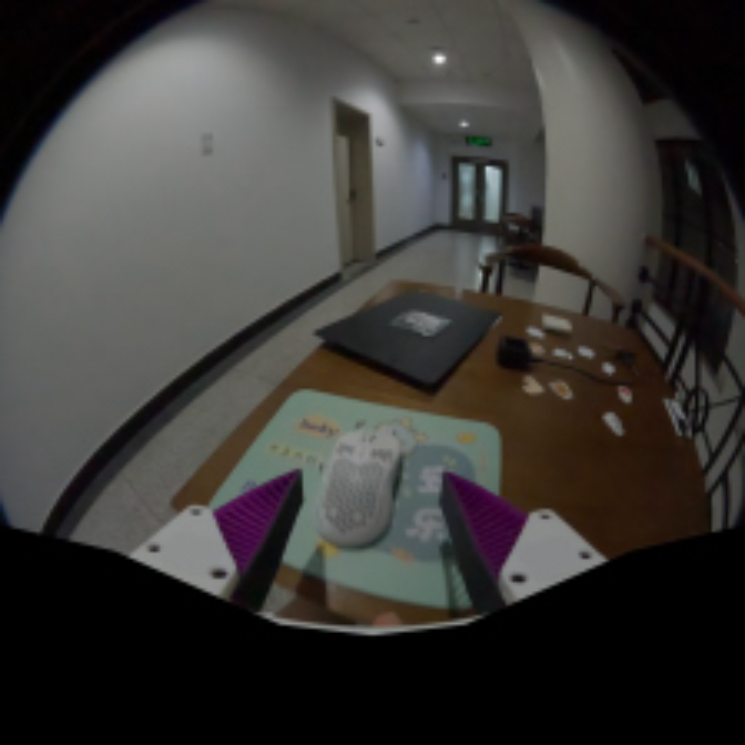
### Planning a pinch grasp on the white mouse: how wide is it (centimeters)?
Probably around 5.6 cm.

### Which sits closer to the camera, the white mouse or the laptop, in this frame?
The white mouse is closer to the camera.

